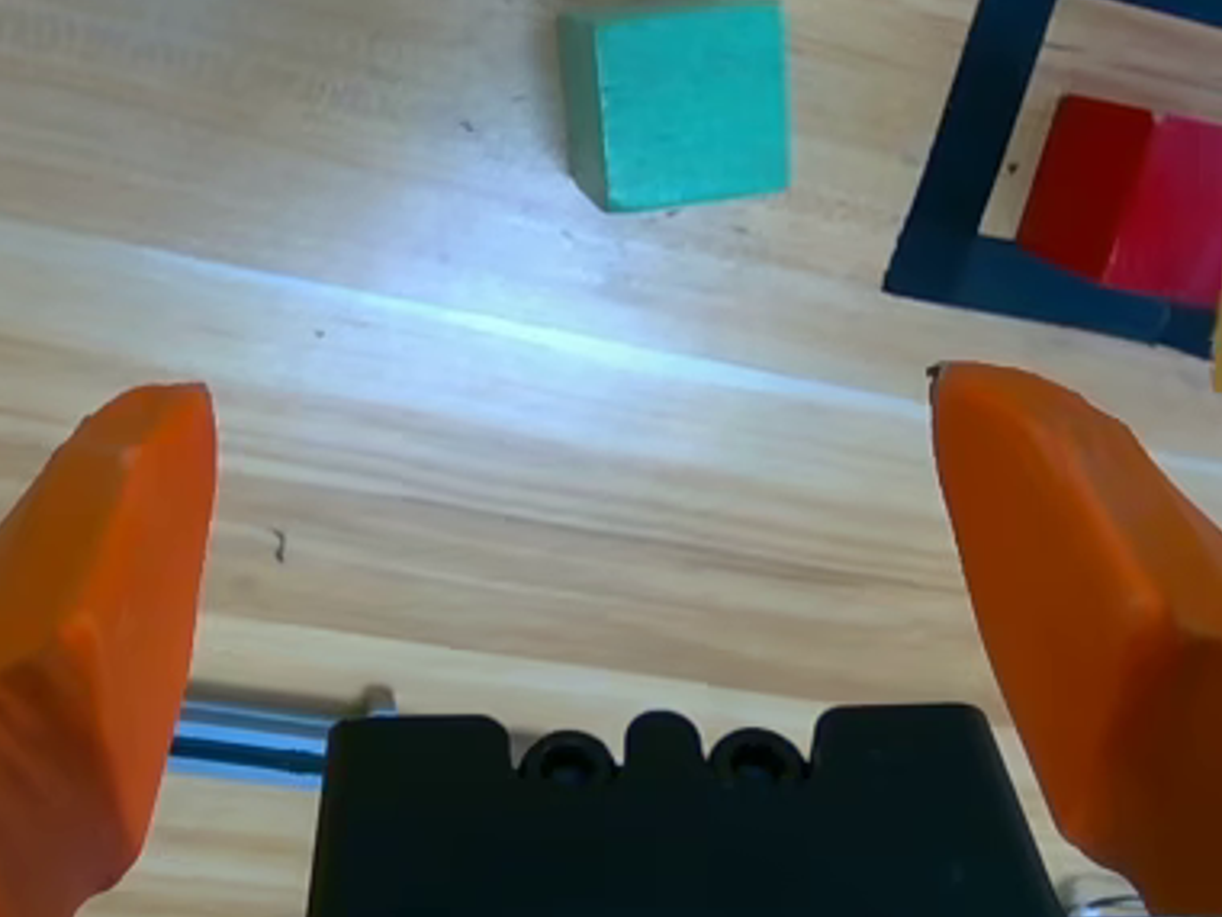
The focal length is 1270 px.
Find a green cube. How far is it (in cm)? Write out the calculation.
Location: (676, 85)
Edges: (568, 114), (786, 93)
Apparent span = sqrt((786 - 568)**2 + (114 - 93)**2) = 219 px
Actual span ~ 4.7 cm
Depth = focal length * actual span / apparent span = 1270 * 4.7 / 219 = 27.3 cm
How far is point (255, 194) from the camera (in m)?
0.29
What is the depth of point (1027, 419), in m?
0.12
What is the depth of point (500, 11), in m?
0.29
